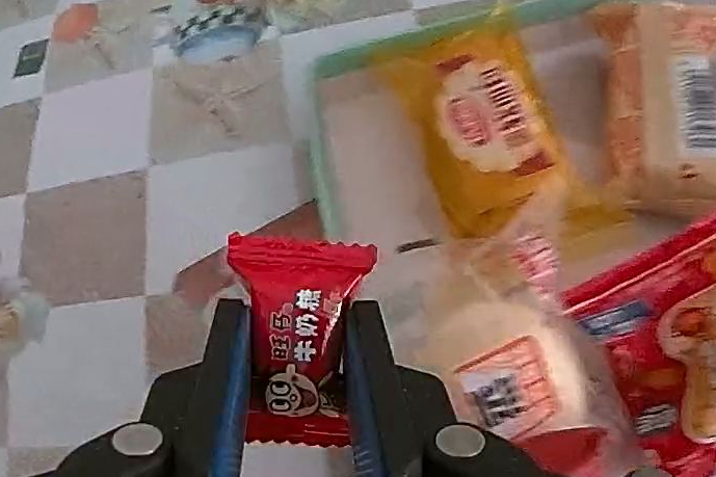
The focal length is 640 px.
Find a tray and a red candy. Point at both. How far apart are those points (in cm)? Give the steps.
Tray: pixel (569, 5), depth ≈ 25.1 cm
Red candy: pixel (301, 333), depth ≈ 11.6 cm
Offset across the image ≈ 15.2 cm
Depth offset = 25.1 - 11.6 = 13.5 cm
Straight-line distance = √(offset across the image² + depth offset²) = √(15.2² + 13.5²) = 20.3 cm
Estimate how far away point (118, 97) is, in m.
0.314
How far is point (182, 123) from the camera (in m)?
0.296
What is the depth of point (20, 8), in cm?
37.8
